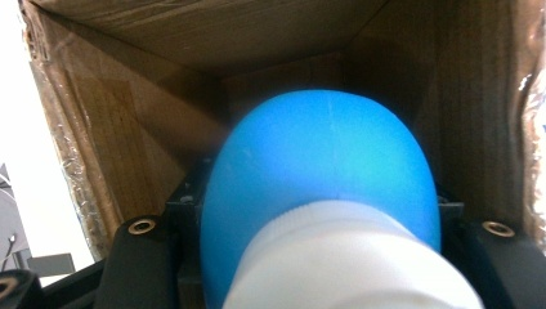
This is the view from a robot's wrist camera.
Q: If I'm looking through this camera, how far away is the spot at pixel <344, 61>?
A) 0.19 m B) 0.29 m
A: A
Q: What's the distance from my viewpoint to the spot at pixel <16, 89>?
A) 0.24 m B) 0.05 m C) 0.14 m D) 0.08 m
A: A
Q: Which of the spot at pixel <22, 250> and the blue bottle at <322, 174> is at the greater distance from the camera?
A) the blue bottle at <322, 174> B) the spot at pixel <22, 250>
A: B
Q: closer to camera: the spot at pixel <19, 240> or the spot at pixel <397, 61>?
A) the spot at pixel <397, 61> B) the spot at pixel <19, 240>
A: A
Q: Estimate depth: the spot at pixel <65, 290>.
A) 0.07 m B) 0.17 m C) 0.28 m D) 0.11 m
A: A
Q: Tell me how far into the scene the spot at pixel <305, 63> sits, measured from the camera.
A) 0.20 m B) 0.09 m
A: A
